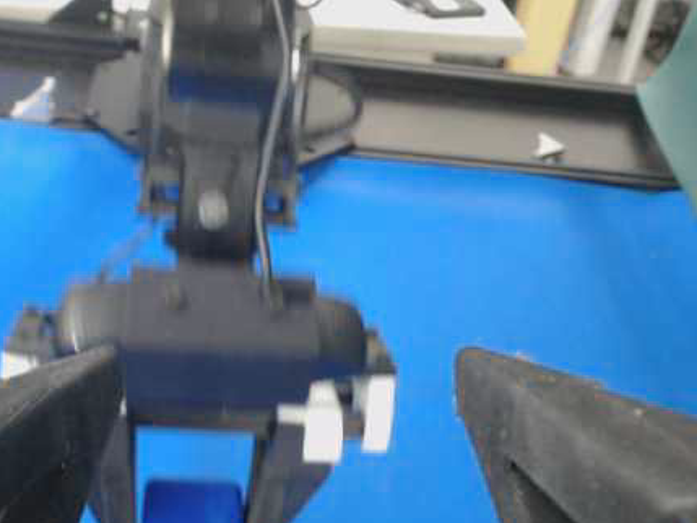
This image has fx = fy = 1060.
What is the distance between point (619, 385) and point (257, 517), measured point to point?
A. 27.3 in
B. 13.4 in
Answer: B
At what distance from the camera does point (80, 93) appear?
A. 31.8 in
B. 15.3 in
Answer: A
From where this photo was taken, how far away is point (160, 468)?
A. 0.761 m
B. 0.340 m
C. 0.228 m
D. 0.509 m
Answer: D
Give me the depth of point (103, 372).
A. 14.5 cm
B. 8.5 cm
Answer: A
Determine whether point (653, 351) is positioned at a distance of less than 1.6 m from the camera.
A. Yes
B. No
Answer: A
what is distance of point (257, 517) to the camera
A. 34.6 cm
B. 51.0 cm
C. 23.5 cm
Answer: A
